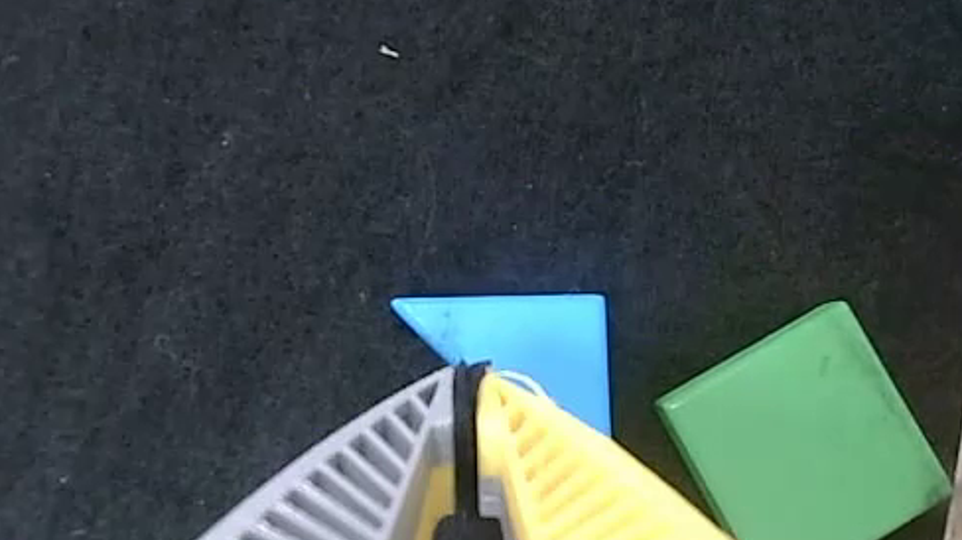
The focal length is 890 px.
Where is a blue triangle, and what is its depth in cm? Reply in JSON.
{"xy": [543, 337], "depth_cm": 14.1}
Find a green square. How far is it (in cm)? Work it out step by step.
Location: (811, 458)
Endpoints: (709, 504), (899, 395)
Apparent size = sqrt((899 - 709)**2 + (504 - 395)**2) = 219 px
Real size ~ 3.5 cm
Distance = focal length * real size / apparent size = 890 * 3.5 / 219 = 14.2 cm
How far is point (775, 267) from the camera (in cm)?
15.2
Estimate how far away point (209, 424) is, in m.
0.143
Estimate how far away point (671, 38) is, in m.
0.156
